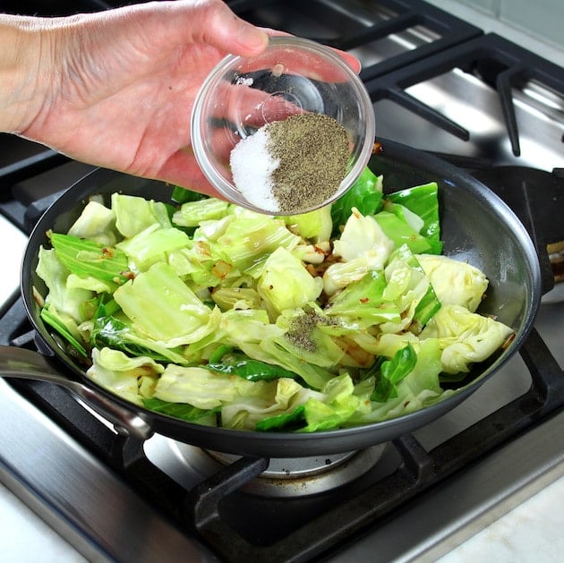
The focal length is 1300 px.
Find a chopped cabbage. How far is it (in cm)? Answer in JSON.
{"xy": [269, 309], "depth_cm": 69.0}
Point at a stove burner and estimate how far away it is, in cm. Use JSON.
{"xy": [279, 469], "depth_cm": 64.2}
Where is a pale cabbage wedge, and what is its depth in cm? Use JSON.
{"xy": [465, 337], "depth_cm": 65.8}
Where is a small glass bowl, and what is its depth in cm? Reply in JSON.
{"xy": [276, 101], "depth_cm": 67.6}
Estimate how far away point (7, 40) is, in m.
0.651
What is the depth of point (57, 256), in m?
0.689
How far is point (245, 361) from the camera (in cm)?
64.1
